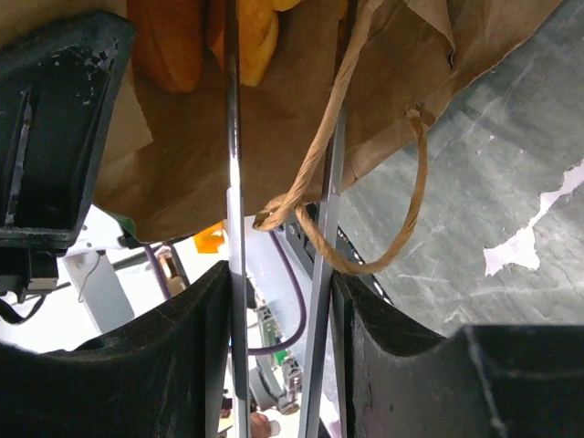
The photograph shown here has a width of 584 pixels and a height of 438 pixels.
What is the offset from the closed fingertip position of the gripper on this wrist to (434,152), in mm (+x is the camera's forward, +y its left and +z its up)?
(32, -69, 49)

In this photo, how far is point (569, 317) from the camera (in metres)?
0.147

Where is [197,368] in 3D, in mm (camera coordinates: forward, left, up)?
(86, 20, -32)

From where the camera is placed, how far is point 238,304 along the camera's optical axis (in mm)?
124

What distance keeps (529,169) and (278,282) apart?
1.641 ft

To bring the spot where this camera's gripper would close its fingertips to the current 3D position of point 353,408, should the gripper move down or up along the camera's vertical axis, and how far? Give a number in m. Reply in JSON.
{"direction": "down", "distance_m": 0.021}

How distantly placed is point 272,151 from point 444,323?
14.5 cm

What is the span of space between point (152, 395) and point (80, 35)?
11.4 cm

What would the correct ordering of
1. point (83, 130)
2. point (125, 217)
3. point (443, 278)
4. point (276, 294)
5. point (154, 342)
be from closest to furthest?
point (154, 342) < point (83, 130) < point (125, 217) < point (443, 278) < point (276, 294)

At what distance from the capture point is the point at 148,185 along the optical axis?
0.624 ft

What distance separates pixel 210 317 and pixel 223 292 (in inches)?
0.69

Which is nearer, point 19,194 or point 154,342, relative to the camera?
point 154,342

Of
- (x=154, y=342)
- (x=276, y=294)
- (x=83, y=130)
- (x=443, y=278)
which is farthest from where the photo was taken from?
(x=276, y=294)

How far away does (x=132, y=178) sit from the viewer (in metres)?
0.187

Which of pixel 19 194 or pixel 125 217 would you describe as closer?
pixel 19 194

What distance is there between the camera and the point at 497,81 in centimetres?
13.8

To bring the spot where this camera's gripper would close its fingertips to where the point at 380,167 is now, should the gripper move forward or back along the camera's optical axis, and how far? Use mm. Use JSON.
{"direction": "forward", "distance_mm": 79}

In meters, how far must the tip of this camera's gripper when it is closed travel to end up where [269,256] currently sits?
0.459

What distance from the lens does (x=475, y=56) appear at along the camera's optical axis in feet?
0.446

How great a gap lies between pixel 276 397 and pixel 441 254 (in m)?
0.895

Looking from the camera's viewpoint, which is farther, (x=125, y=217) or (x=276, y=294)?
(x=276, y=294)

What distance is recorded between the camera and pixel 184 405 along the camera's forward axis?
0.077m

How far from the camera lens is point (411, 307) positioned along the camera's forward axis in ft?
0.852

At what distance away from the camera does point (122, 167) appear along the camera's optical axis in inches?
7.20

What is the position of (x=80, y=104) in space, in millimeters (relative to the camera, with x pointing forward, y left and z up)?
(135, 72, 39)

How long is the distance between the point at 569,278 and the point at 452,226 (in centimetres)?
5.8

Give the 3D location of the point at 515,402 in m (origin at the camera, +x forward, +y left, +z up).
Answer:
(0.030, -0.017, -0.014)
